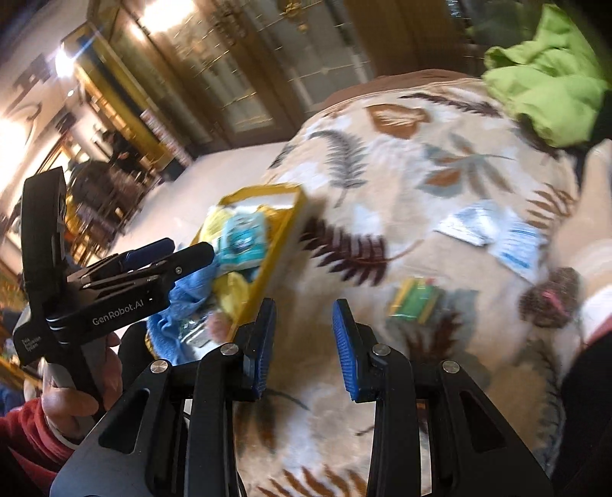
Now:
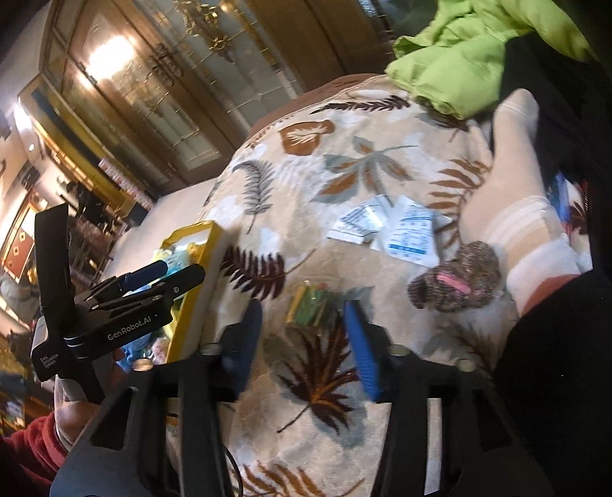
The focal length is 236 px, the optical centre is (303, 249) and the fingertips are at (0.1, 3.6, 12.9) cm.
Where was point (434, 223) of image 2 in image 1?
[538, 241]
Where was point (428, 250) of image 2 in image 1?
[532, 265]
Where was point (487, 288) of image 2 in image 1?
[571, 311]
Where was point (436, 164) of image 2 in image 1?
[531, 183]
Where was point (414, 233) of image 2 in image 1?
[524, 247]
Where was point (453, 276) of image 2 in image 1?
[555, 296]
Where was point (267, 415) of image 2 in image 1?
[347, 416]
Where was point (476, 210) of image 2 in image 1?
[566, 238]
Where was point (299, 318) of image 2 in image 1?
[406, 312]
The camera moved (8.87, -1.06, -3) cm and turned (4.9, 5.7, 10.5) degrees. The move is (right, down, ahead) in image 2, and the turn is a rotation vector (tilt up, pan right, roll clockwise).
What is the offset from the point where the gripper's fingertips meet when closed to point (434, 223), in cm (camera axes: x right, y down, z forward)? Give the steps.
Same point in image 1: (538, 241)
Lens distortion: too large to triangulate
Depth ≈ 20.7 cm
Right of the camera ≈ 13.0 cm
Down from the camera ≈ -2.6 cm
From the fingertips = (right, down, depth) − fingertips = (13.0, -2.6, 20.7) − (0.1, 3.6, 12.9) = (12.9, -6.2, 7.8) cm
If I closed now, would that point be between the fingertips? no
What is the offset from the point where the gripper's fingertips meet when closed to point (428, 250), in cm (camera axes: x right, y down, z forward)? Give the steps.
Same point in image 1: (532, 265)
Lens distortion: too large to triangulate
Depth ≈ 19.5 cm
Right of the camera ≈ 11.5 cm
Down from the camera ≈ 0.0 cm
From the fingertips = (right, down, depth) − fingertips = (11.5, 0.0, 19.5) − (0.1, 3.6, 12.9) = (11.4, -3.6, 6.6) cm
If I closed now, would that point be between the fingertips? no
